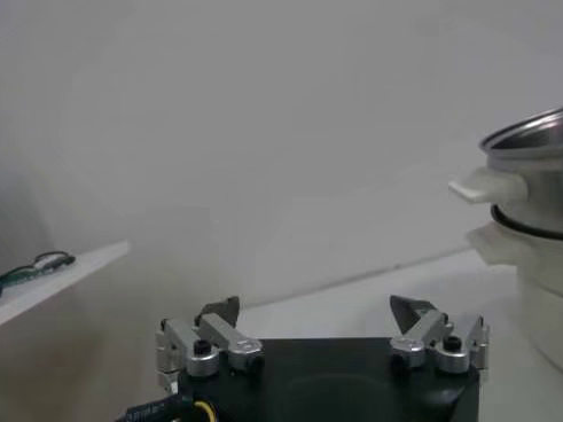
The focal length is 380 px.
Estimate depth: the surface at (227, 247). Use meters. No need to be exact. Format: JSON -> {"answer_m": 0.74}
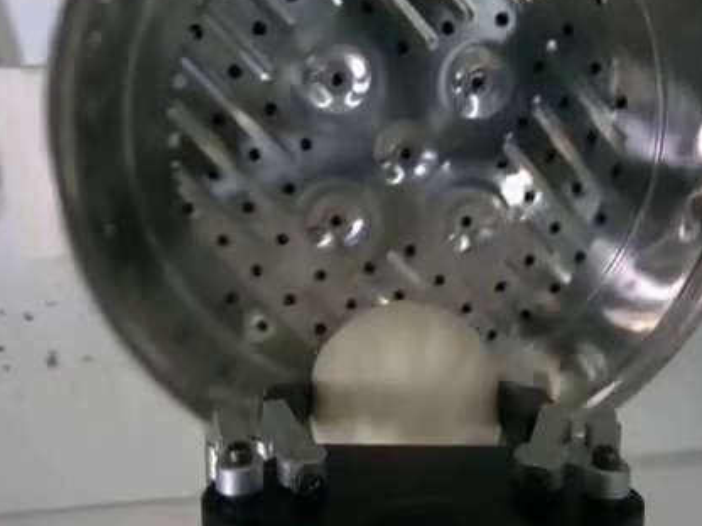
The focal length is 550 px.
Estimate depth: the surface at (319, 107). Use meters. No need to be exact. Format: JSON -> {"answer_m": 0.28}
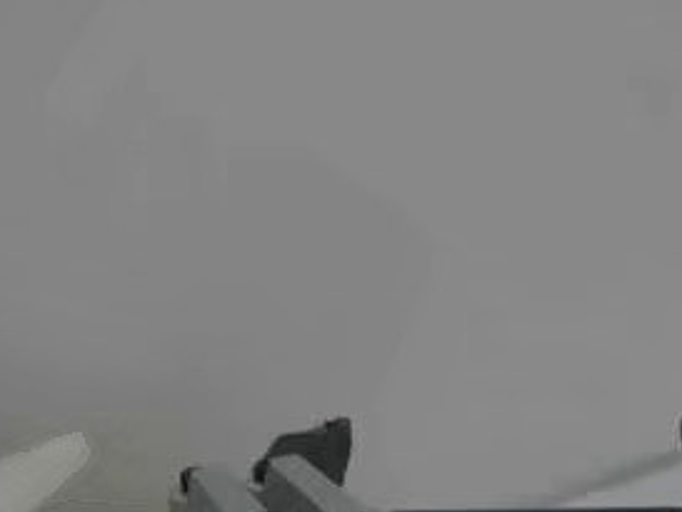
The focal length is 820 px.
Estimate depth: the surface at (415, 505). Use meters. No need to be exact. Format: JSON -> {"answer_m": 0.67}
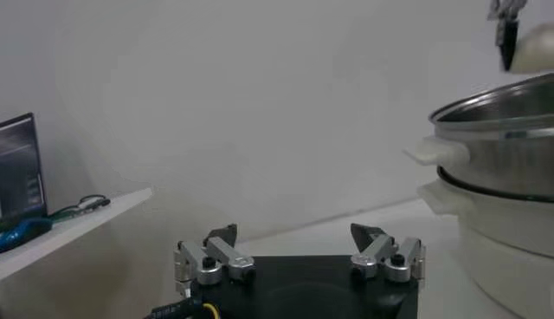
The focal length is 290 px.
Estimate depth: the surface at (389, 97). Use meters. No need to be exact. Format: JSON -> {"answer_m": 0.63}
